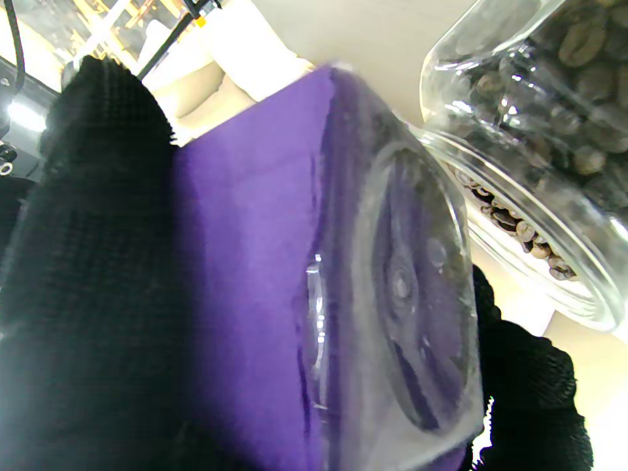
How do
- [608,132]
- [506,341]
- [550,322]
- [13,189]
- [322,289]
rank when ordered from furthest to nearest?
[550,322], [13,189], [506,341], [608,132], [322,289]

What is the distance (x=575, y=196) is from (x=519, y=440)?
0.223 feet

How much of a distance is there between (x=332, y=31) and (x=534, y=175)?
0.60 m

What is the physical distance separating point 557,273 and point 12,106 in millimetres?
272

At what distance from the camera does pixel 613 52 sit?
0.08 metres

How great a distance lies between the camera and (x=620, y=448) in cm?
29.9

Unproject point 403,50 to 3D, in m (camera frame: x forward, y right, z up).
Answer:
(0.453, 0.111, 0.229)

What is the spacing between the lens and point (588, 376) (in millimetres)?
331

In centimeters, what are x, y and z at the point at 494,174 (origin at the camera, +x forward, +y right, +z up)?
(9.5, 4.7, 1.6)

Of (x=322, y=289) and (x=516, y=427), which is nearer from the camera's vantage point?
(x=322, y=289)

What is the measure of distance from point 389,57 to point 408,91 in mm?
62

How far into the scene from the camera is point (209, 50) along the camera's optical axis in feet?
3.16

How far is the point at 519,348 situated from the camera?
0.10 m

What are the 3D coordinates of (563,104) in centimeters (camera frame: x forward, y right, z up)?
(8.6, 5.9, 3.1)

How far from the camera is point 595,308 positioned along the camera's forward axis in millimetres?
110

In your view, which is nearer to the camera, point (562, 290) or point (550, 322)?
point (562, 290)

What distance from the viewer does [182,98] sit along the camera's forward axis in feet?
3.14

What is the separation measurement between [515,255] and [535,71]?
2.98 inches

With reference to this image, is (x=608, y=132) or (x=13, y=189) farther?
(x=13, y=189)

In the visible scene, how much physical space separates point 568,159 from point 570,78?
1.8 centimetres

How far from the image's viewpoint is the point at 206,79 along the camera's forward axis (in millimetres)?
987

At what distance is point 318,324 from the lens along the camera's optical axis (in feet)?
0.16

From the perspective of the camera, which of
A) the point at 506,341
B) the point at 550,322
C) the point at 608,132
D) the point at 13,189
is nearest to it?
the point at 608,132
